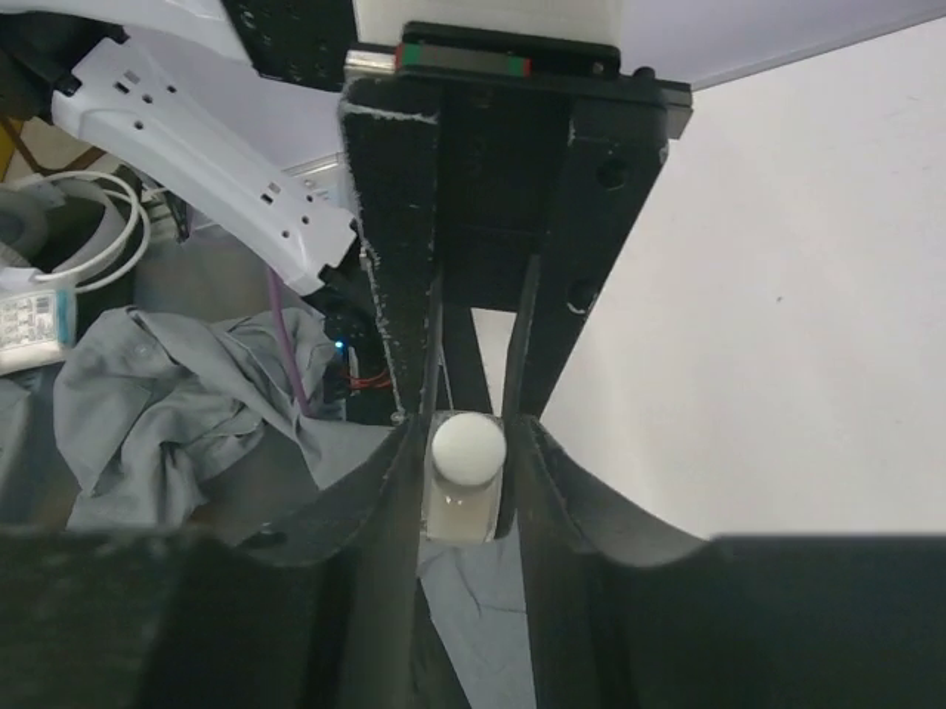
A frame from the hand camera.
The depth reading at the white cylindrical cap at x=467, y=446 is 0.127 m.
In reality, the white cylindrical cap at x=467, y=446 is 0.016 m wide.
